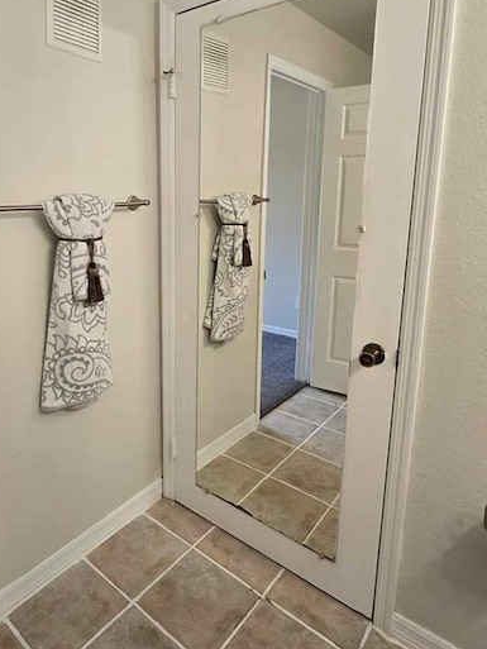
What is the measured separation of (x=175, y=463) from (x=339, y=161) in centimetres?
146

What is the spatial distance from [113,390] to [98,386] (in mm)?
192

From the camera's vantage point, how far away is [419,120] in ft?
3.74

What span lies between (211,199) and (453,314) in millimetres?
894

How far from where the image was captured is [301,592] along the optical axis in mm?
1729

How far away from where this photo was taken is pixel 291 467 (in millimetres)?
1826

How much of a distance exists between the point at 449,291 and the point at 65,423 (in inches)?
52.1

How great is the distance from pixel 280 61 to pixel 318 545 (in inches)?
67.4

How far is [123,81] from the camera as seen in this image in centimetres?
142

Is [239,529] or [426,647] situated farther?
[239,529]

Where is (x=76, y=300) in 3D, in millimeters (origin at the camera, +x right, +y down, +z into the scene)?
(-558, -83, 1357)

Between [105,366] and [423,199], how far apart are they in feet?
3.75

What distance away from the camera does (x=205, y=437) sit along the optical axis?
1.95 m

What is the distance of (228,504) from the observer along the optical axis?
191 cm

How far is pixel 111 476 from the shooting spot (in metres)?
1.83

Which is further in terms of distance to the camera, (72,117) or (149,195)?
(149,195)

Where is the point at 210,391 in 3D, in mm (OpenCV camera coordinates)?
(-158, 272, 1903)

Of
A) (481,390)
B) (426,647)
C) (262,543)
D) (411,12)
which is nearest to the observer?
(411,12)

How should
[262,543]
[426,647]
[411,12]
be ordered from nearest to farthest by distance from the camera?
[411,12]
[426,647]
[262,543]

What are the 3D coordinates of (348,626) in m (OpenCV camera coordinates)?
(0.32, 0.96, 1.63)

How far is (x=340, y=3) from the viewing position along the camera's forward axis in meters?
1.19

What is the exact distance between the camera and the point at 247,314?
1.79 m

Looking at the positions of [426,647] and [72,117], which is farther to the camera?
[426,647]
